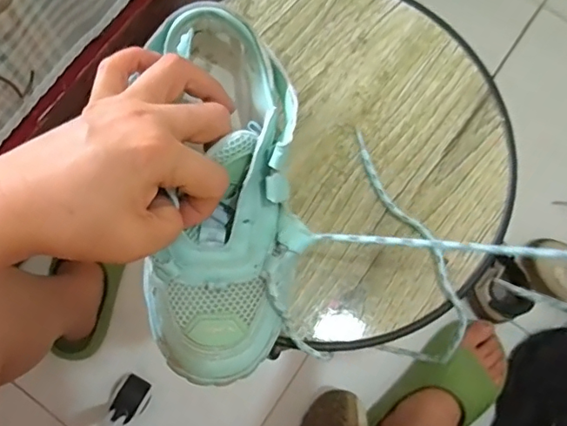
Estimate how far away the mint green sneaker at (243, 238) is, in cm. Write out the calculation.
Edge pixels: (226, 8), (221, 386)
Actual size across the view: about 22.6 cm
Size in the image = sqrt((226 - 221)^2 + (386 - 8)^2) = 378 px
Focal length: about 510 px
Distance from the camera = focal length * actual size / size in the image = 510 * 22.6 / 378 = 30.5 cm
